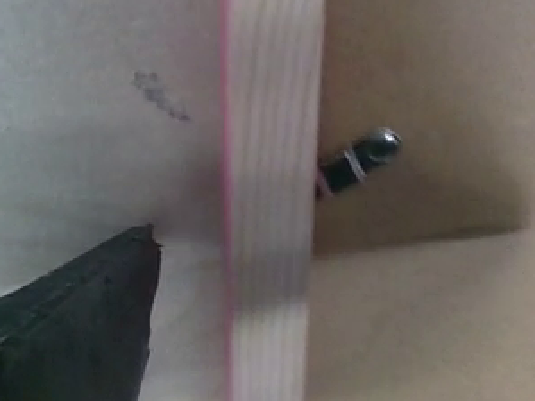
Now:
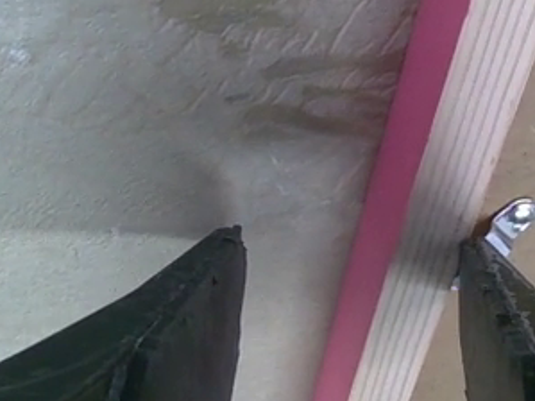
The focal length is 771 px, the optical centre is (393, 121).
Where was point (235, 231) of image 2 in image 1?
on the gripper
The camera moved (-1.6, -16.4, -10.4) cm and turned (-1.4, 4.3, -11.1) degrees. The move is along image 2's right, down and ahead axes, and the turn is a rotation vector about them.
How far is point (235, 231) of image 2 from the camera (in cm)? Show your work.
Match in image 1: it moves with the camera, so can't triangulate
Estimated depth: about 14.5 cm
